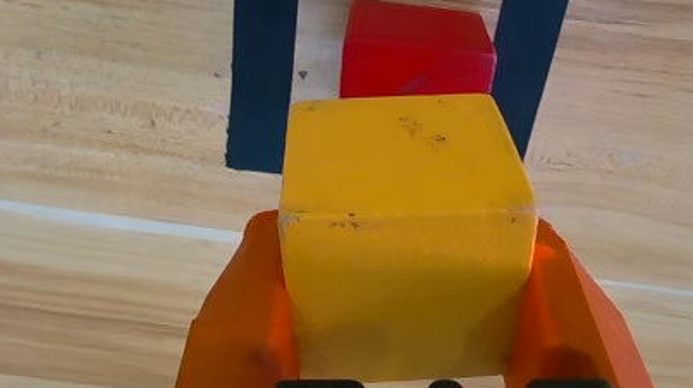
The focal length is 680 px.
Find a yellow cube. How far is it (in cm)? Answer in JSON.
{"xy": [406, 212], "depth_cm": 11.1}
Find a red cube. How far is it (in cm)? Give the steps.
Location: (401, 48)
Edge pixels: (344, 48), (494, 48)
Apparent size = 494 - 344 = 150 px
Real size ≈ 3.9 cm
Distance = focal length × real size / apparent size = 680 × 3.9 / 150 = 17.7 cm
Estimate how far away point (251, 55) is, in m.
0.217
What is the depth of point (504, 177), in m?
0.117
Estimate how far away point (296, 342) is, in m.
0.124
